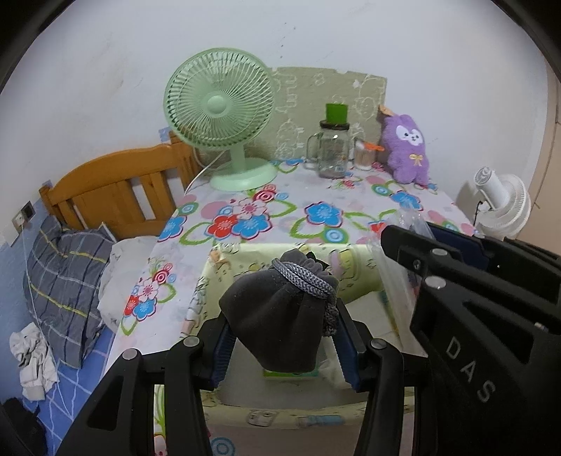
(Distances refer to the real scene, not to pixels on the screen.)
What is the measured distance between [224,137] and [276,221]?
0.196 meters

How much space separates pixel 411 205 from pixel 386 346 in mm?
461

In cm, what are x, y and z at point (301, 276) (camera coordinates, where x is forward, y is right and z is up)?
(9.6, 0.8, -1.4)

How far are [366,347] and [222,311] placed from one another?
6.6 centimetres

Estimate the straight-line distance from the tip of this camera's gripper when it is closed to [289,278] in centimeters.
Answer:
3.9

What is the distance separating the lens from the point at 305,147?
0.600 m

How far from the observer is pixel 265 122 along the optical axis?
38.1cm

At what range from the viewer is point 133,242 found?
0.504 metres

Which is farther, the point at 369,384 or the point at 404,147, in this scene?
the point at 404,147

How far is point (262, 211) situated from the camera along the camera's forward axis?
420mm

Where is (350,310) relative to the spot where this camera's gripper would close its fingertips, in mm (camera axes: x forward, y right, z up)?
(77, 70, -32)

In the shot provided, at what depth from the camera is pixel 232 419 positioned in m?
0.095

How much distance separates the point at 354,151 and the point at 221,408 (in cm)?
64.2

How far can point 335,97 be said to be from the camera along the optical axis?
49.1 cm

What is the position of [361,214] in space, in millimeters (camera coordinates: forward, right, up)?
(403, 154, 60)

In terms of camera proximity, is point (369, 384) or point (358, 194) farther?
point (358, 194)

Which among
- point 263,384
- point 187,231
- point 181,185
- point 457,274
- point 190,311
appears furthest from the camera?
point 181,185

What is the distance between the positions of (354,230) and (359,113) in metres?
0.403

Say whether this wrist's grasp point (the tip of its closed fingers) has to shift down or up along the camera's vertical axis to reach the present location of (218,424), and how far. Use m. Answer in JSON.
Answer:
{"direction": "down", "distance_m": 0.073}

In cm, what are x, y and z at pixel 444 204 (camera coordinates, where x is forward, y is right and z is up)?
(43.8, 42.1, 10.6)

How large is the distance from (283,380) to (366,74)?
70.5 centimetres

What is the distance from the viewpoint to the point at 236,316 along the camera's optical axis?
0.094 metres

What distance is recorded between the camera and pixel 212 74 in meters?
0.271

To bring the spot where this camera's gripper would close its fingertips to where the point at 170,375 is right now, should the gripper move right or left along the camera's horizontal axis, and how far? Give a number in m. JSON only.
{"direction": "left", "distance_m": 0.037}

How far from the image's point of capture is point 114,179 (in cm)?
57.5

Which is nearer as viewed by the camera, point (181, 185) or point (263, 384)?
point (263, 384)

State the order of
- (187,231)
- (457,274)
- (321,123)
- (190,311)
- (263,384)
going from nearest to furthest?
(457,274) < (190,311) < (263,384) < (187,231) < (321,123)
